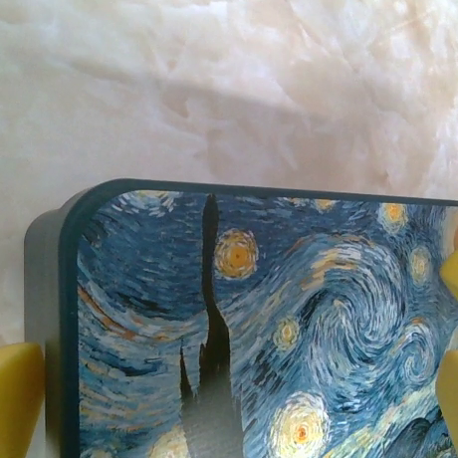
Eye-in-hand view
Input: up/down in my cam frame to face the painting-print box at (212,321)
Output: up
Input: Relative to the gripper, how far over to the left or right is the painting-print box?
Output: 0.7 cm left
